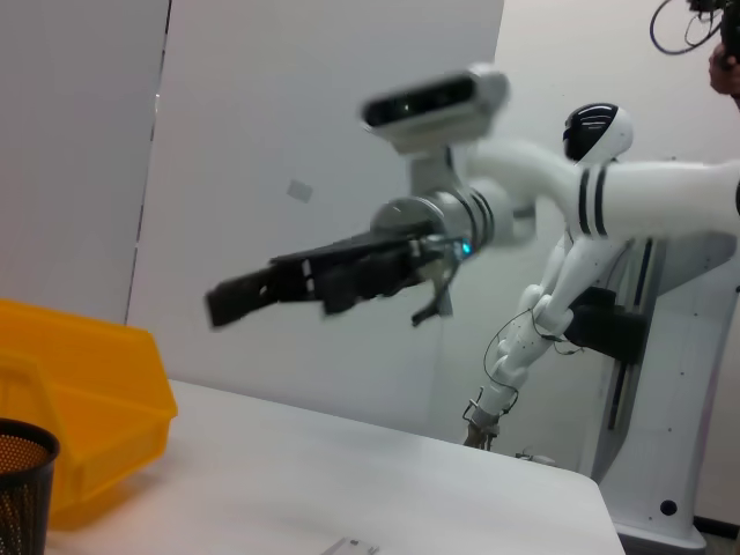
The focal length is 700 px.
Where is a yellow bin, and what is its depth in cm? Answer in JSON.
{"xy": [71, 393], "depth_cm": 58.6}
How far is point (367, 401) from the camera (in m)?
0.872
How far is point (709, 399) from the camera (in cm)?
207.0
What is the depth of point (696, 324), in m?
2.059
